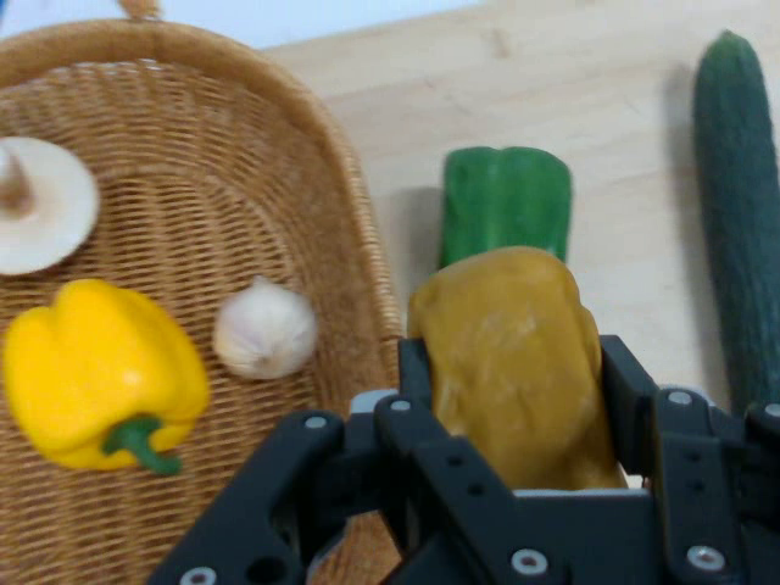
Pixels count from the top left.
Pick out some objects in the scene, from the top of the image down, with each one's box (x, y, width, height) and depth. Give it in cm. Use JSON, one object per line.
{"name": "wicker basket", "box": [0, 18, 400, 567], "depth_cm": 41.4}
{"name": "green cucumber", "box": [693, 32, 87, 381], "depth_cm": 38.1}
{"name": "white mushroom", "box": [0, 138, 100, 137], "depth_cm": 37.6}
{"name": "green cucumber", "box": [440, 147, 132, 121], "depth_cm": 34.8}
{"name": "yellow bell pepper", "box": [410, 247, 215, 243], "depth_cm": 18.0}
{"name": "garlic bulb", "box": [212, 277, 105, 102], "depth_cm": 33.7}
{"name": "yellow bell pepper", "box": [4, 279, 204, 195], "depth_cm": 30.4}

